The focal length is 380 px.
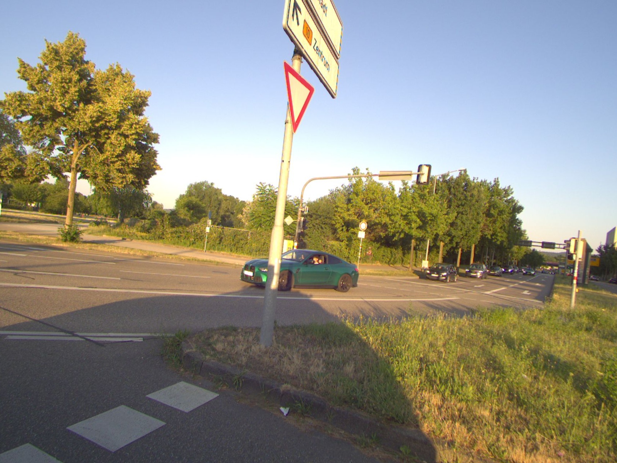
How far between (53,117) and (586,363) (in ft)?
73.4

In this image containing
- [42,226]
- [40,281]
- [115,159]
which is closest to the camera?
[40,281]

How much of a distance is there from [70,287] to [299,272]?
22.0ft

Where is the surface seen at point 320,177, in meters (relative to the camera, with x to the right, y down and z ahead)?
(0.66, -2.93, 21.84)

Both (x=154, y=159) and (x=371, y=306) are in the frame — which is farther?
(x=154, y=159)

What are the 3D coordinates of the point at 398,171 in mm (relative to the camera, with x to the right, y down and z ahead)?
(4555, -2921, 19756)

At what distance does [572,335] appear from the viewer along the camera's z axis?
8237 mm

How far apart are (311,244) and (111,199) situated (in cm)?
2813

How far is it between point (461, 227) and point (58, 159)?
36552 mm

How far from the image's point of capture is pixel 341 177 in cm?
2125

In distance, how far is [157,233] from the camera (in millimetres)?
31595

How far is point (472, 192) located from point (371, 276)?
21.4 m

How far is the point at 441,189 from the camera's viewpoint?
39895 mm

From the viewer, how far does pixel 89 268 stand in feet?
38.8

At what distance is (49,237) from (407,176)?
2046 cm

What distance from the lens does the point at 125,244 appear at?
23.8 metres

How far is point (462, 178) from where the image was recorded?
40.5 m

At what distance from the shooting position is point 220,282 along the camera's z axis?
41.9 feet

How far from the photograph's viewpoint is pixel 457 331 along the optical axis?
272 inches

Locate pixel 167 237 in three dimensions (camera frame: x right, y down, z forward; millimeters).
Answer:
(-12133, 488, 32273)

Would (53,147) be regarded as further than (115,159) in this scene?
Yes

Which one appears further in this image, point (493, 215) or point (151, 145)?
point (493, 215)

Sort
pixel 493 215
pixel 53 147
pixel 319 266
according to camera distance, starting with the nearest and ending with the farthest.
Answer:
pixel 319 266, pixel 53 147, pixel 493 215
